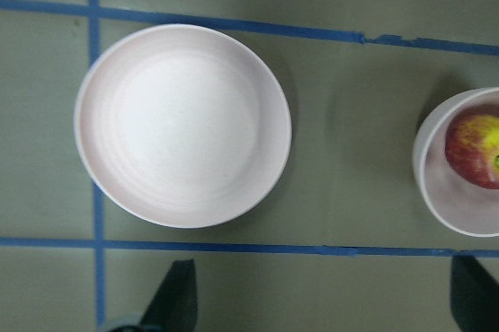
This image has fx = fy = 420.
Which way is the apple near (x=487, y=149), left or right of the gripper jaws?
Right.
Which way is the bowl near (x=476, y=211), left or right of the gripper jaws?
Right.
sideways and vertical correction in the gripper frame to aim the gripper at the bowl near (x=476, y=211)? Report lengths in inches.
7.4 inches to the right and 2.8 inches down.
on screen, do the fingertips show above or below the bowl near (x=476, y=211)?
Below.
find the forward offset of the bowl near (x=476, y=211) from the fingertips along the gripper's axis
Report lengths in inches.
Approximately 10.9 inches.
